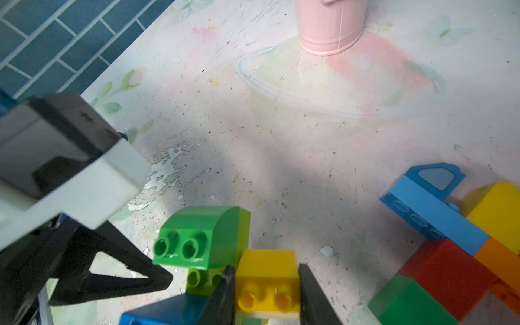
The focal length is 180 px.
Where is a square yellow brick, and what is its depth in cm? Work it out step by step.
Pixel: (268, 274)
Edges: (235, 283), (299, 284)
Size in pixels = √((299 − 235)² + (284 − 283)²) = 64 px
Actual size ≈ 2.9 cm
Depth = focal length × actual size / size in pixels = 180 × 2.9 / 64 = 8.2 cm
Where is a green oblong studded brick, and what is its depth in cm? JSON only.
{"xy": [403, 304], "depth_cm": 13.3}
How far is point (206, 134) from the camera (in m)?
0.28
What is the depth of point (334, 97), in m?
0.24
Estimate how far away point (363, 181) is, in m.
0.20
